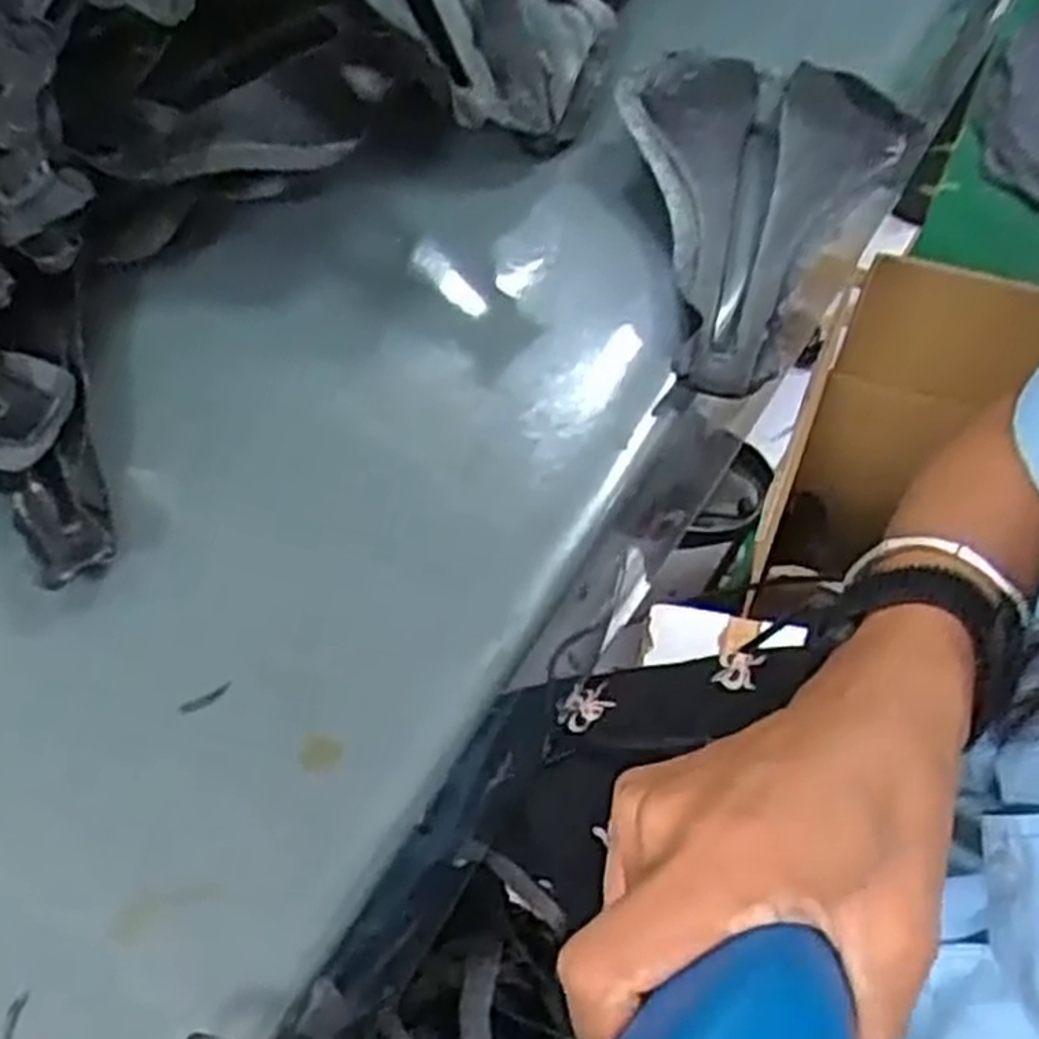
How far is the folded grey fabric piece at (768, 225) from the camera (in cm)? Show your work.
Edge pixels: (738, 59), (738, 398)
Real size ~ 17.5 cm
Size in pixels = 398 - 59 = 339 px
Focal length ~ 1100 px
Distance = focal length * real size / size in pixels = 1100 * 17.5 / 339 = 56.8 cm
